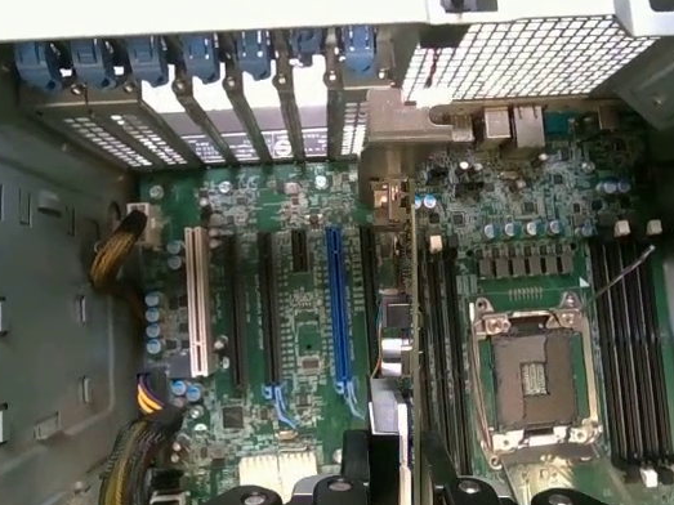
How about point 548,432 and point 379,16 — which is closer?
point 379,16

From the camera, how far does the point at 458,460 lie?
297 mm

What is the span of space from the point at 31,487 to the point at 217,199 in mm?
176

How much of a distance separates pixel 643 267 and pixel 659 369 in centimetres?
6.3

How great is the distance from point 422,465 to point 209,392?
21.4cm

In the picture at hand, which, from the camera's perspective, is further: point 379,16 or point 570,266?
point 570,266

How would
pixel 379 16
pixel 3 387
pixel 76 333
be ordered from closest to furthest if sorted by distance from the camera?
pixel 379 16
pixel 3 387
pixel 76 333

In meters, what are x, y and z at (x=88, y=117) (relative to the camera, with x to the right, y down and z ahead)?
(-0.106, -0.057, 0.217)

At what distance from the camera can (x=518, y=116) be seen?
0.29m

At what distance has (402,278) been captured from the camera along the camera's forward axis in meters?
0.31

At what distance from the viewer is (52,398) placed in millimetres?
215

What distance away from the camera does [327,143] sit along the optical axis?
0.931 feet

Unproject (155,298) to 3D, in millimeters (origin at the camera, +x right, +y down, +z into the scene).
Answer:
(-106, 27, 300)

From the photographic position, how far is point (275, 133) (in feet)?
0.86

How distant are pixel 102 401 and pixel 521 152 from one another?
0.893ft

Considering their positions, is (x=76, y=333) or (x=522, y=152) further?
(x=522, y=152)

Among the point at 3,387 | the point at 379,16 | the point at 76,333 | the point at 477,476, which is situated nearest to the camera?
the point at 379,16

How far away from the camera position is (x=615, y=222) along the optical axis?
31.1 centimetres

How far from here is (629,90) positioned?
26.3 cm

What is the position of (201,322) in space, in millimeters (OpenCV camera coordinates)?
(-78, 40, 294)

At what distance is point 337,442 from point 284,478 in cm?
3.7

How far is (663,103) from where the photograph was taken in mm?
252

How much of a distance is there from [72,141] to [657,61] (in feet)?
0.92
